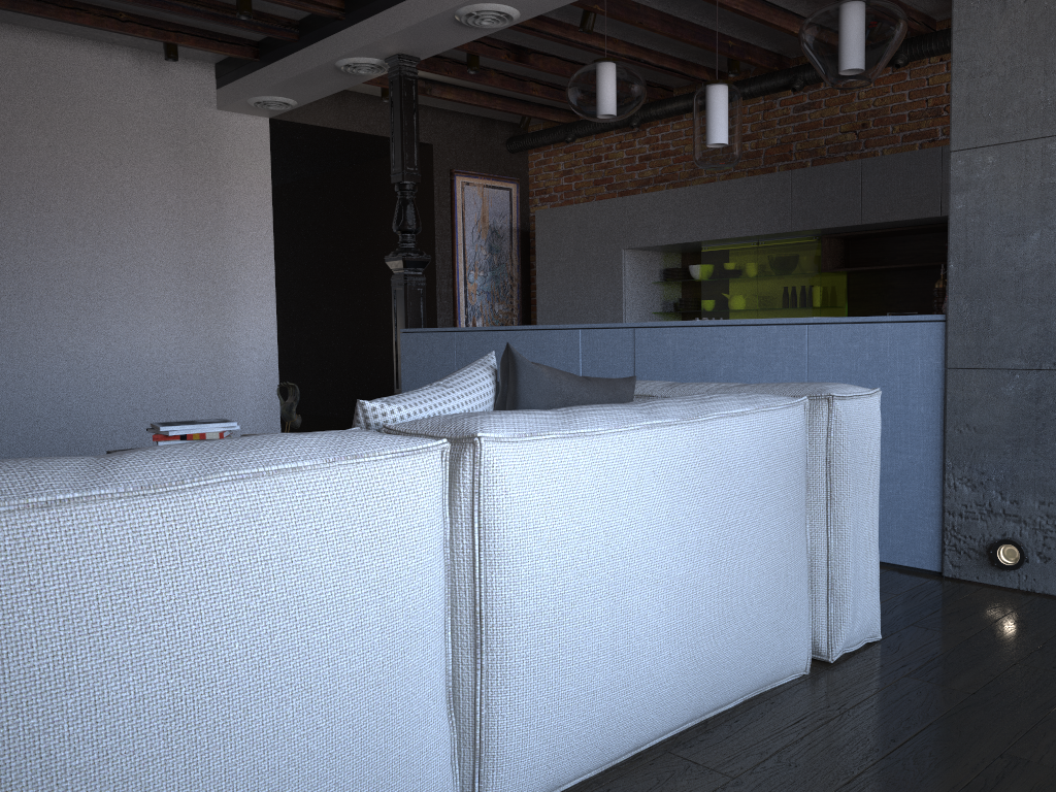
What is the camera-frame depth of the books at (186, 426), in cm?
331.4
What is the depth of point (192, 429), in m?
3.309
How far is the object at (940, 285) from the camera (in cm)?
316.3
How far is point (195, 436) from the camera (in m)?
3.286
